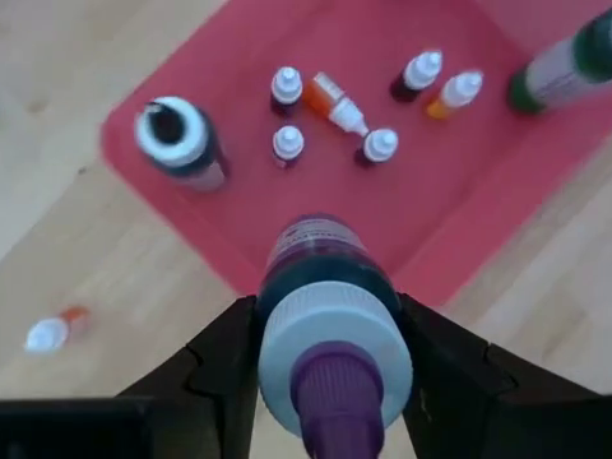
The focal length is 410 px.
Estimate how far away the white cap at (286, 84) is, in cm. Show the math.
Physical size: about 2.2 cm
Edges: (286, 66), (286, 103)
Apparent size = 103 - 66 = 37 px
Depth = focal length * physical size / apparent size = 410 * 2.2 / 37 = 24.4 cm
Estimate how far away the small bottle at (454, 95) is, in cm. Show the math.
Physical size: about 4.2 cm
Edges: (432, 118), (479, 71)
Apparent size = sqrt((479 - 432)^2 + (118 - 71)^2) = 66 px
Depth = focal length * physical size / apparent size = 410 * 4.2 / 66 = 26.1 cm
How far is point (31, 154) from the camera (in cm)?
26.7
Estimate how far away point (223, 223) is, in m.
0.274
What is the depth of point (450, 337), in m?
0.077
